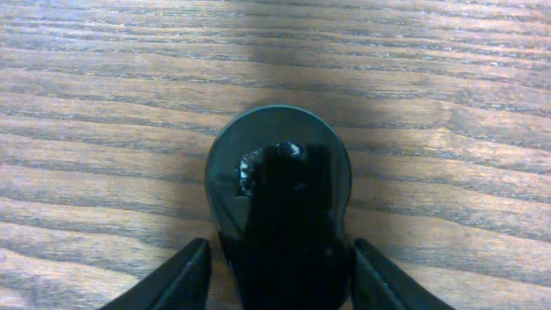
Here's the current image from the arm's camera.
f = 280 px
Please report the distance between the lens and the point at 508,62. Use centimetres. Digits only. 11
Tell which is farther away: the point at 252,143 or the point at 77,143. point at 77,143
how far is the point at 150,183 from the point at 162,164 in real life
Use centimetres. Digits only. 1
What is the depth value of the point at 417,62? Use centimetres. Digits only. 11
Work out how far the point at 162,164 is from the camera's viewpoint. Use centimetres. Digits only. 11
